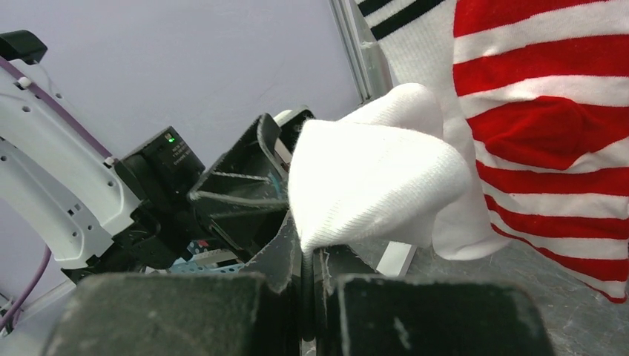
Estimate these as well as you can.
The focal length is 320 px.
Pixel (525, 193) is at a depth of 184mm.
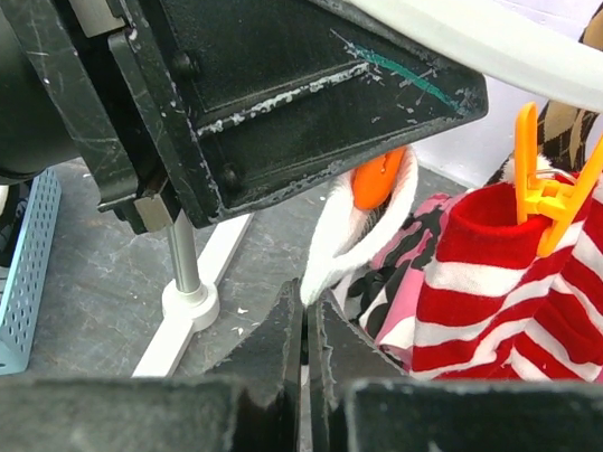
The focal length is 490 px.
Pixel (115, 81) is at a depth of 114mm.
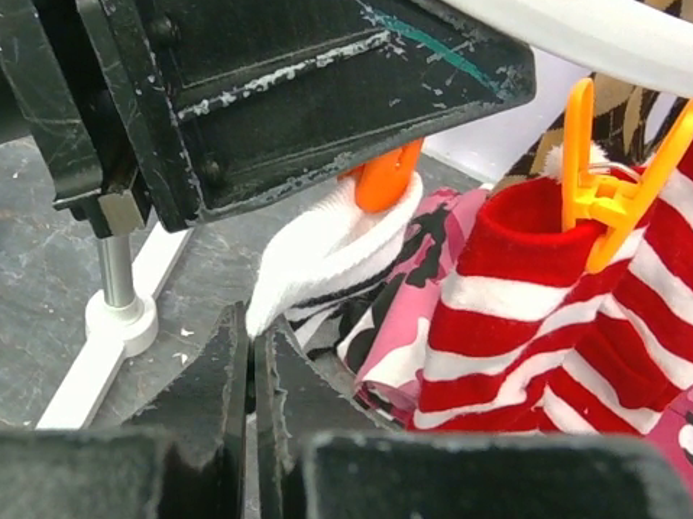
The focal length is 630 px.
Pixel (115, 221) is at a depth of 119mm.
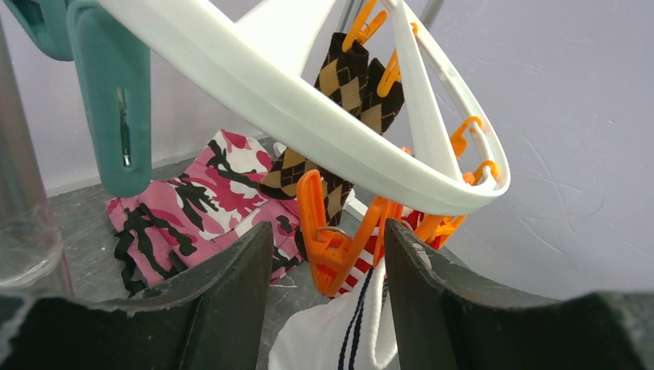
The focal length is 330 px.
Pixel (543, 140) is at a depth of 588mm.
